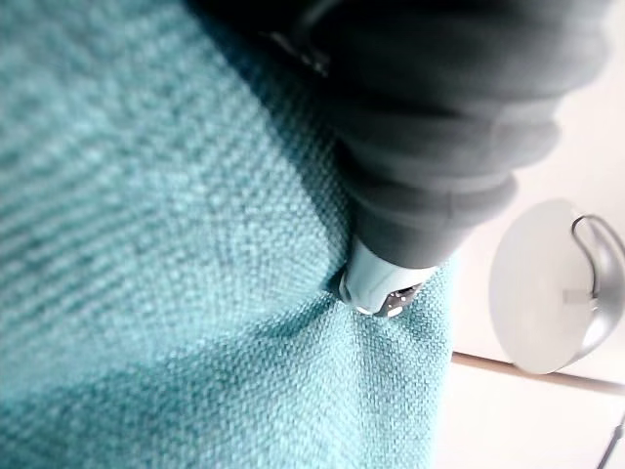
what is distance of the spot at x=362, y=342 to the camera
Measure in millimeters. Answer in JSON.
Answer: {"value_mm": 104}
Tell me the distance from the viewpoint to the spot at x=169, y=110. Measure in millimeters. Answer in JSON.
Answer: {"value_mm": 51}
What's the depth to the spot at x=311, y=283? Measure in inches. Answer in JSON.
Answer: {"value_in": 3.2}
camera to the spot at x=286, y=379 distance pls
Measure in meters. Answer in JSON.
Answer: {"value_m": 0.078}
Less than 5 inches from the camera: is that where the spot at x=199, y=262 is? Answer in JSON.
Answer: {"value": true}
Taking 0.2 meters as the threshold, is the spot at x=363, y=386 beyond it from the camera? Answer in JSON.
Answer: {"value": false}
